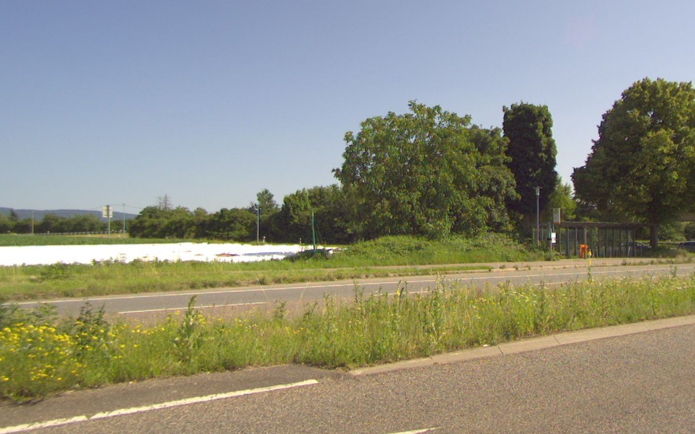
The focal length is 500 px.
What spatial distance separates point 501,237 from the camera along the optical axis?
37.9 m

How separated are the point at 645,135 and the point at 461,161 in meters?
16.4

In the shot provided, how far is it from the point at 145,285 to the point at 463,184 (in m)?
25.3

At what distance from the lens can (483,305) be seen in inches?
281

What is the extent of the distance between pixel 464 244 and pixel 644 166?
734 inches

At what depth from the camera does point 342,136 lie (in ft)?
114

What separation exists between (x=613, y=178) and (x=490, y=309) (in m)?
37.8

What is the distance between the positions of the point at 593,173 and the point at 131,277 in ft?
118

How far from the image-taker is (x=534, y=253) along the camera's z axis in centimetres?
3146

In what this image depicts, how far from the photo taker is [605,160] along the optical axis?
131ft

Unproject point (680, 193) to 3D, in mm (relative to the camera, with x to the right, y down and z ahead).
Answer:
(28108, -1916, 40561)

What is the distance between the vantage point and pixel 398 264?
22430 millimetres

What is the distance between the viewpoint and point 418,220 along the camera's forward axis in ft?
103

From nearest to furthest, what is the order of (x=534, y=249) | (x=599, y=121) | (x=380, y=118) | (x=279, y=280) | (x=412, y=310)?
(x=412, y=310) → (x=279, y=280) → (x=534, y=249) → (x=380, y=118) → (x=599, y=121)

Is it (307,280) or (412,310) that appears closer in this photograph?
(412,310)

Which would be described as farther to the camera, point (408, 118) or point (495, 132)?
point (495, 132)

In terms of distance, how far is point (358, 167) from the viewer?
38.9 m

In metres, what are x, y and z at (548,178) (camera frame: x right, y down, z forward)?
(17.55, -3.20, 42.67)

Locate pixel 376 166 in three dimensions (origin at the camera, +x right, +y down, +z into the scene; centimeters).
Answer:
(187, -311, 3165)

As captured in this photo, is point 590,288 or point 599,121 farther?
point 599,121

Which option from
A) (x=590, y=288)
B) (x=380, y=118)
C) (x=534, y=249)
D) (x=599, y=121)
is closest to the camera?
(x=590, y=288)

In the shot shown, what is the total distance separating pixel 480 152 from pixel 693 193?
1908 centimetres

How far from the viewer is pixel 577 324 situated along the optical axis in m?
6.78
